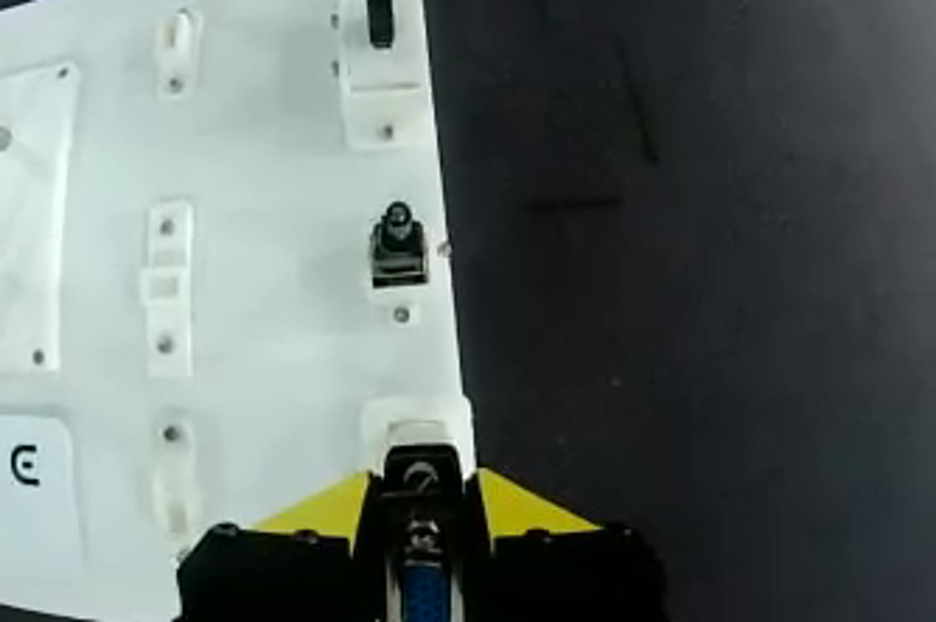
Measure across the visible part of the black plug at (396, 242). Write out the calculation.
True size ≈ 2.4 cm
Opposite edges: (394, 203), (400, 284)
Size in the image = √((400 - 394)² + (284 - 203)²) = 81 px
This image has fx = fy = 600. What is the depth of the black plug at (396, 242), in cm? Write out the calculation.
Depth = focal length · true size / size in the image = 600 · 2.4 / 81 = 17.8 cm
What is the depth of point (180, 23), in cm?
18.9
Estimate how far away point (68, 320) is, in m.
0.18
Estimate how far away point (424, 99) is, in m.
0.19
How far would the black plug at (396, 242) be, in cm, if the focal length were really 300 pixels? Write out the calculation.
Depth = focal length · true size / size in the image = 300 · 2.4 / 81 = 8.9 cm
